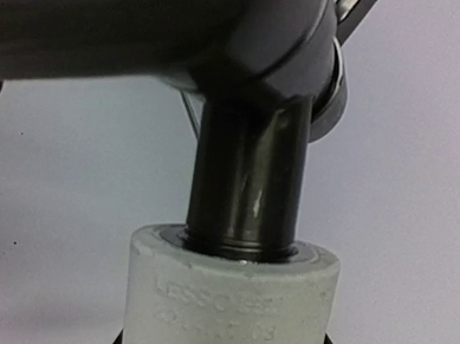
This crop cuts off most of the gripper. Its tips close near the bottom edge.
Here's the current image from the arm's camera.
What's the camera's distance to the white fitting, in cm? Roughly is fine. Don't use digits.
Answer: Six centimetres.
